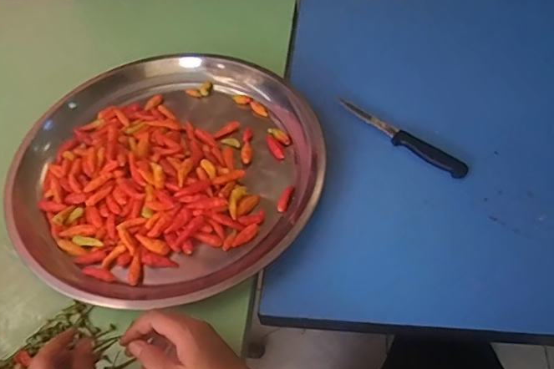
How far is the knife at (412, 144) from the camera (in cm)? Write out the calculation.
Edges: (340, 102), (468, 172)
Physical size parallel to the image plane: about 19.6 cm
Size in pixels = sqrt((468 - 340)^2 + (172 - 102)^2) = 146 px
Focal length: about 470 px
Distance = focal length * physical size / size in pixels = 470 * 19.6 / 146 = 63.1 cm
